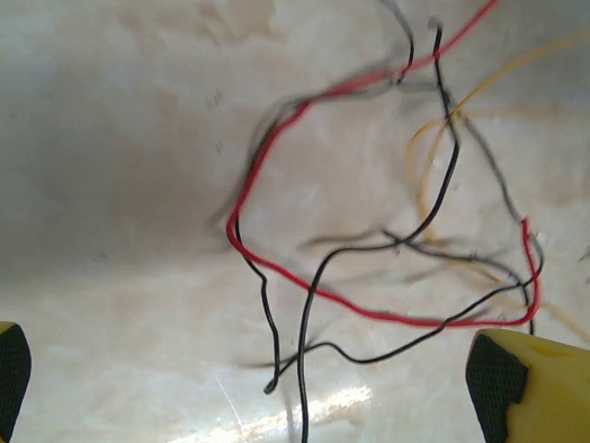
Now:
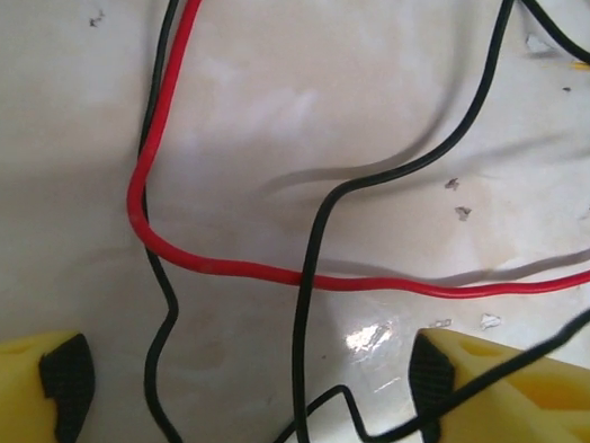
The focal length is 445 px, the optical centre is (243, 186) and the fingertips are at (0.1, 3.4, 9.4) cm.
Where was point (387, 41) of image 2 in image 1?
[356, 159]
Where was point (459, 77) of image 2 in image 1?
[394, 179]
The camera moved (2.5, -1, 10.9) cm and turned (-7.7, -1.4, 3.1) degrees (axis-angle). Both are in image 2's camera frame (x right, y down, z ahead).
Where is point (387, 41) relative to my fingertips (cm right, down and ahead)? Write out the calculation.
Match in image 1: (356, 159)
Lens distortion: small
Corrected for the turn = (356, 159) rotated by (7.7, 1.4, -3.1) degrees = (367, 91)
Parallax in y = 91 - 41 = 50 px
Pixels from centre = 91 - 186 = -95 px
Depth = (focal length * move down - pixels from centre * move ahead) / parallax = (445 * (-1) - (-95) * 10.9) / 50 = (-445 - (-1035.5)) / 50 = 590.5 / 50 = 11.8 cm
Right of the camera = (x - centre x) * depth / focal length = (387 - 243) * 11.8 / 445 = 3.8 cm
Down from the camera = (y - centre y) * depth / focal length = (41 - 186) * 11.8 / 445 = -3.8 cm
From the fingertips = (right, down, depth) - fingertips = (3.8, -3.8, 11.8) - (0.1, 3.4, 9.4) = (3.7, -7.2, 2.4) cm
Is that point where the fingertips would close? no
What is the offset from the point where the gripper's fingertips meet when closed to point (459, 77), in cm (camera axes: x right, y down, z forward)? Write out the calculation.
Match in image 1: (394, 179)
Lens distortion: small
Corrected for the turn = (394, 179) rotated by (7.7, 1.4, -3.1) degrees = (406, 110)
Parallax in x = 406 - 459 = -53 px
Pixels from centre = 406 - 243 = 163 px
Depth = (focal length * move right - pixels from centre * move ahead) / parallax = (445 * 2.5 - 163 * 10.9) / (-53) = (1112.5 - 1776.7) / (-53) = -664.2 / (-53) = 12.5 cm
Right of the camera = (x - centre x) * depth / focal length = (459 - 243) * 12.5 / 445 = 6.1 cm
Down from the camera = (y - centre y) * depth / focal length = (77 - 186) * 12.5 / 445 = -3.1 cm
From the fingertips = (right, down, depth) - fingertips = (6.1, -3.1, 12.5) - (0.1, 3.4, 9.4) = (6.0, -6.5, 3.1) cm
Is that point where the fingertips would close? no
